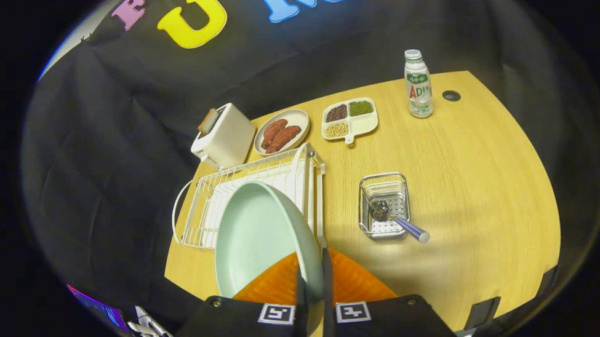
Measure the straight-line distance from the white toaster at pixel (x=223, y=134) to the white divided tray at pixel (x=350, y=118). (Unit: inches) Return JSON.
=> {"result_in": 14.9}
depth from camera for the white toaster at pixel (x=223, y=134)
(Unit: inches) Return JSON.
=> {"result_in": 22.9}
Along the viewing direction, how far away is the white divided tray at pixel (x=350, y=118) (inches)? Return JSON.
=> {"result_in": 20.5}
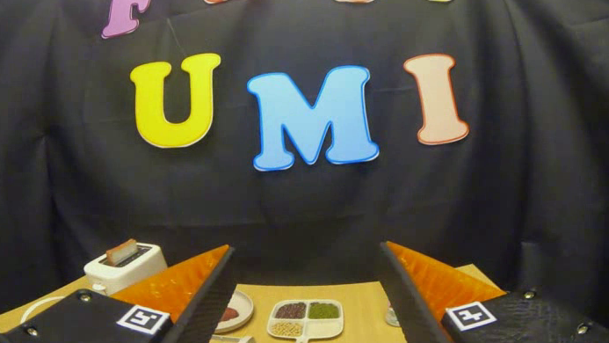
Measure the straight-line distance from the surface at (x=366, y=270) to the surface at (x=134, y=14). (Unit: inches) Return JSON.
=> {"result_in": 48.1}
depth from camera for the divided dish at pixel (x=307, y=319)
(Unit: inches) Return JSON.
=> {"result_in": 21.4}
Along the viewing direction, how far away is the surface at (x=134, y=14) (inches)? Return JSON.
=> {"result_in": 28.1}
